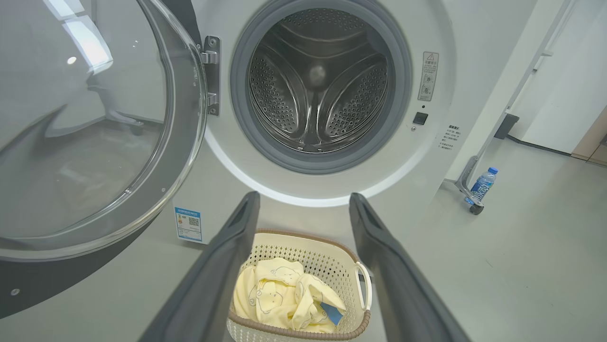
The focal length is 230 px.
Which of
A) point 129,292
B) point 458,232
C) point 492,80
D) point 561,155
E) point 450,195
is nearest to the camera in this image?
point 492,80

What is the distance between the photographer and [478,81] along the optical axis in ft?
1.249

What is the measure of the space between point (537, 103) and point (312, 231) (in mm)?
3168

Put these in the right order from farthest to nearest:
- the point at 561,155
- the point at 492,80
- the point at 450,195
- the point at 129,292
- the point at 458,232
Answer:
the point at 561,155 > the point at 450,195 > the point at 458,232 > the point at 129,292 > the point at 492,80

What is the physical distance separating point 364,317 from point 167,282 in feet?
1.422

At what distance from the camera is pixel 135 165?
300 mm

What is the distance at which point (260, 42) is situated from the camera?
39.5 cm

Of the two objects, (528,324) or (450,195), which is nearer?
(528,324)

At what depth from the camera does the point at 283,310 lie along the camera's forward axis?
0.443 metres

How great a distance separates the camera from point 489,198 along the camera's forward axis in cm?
123.4

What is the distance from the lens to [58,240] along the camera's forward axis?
0.683 ft

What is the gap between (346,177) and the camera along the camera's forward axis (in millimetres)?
507

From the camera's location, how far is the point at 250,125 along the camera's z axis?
463 mm

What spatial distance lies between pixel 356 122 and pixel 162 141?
34.6 cm

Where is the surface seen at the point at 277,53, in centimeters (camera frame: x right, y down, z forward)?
(-4.4, -20.1, 41.9)

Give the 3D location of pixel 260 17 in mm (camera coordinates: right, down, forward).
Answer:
(-66, -239, 374)

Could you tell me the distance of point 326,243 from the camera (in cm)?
56.0

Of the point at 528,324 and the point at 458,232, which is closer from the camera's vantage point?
the point at 528,324

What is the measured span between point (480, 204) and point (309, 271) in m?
0.921

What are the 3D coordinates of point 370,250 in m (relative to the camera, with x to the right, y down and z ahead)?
(0.025, 0.030, 0.083)

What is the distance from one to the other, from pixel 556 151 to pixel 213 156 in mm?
3640

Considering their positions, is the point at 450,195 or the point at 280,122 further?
the point at 450,195

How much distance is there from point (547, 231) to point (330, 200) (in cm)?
123.3
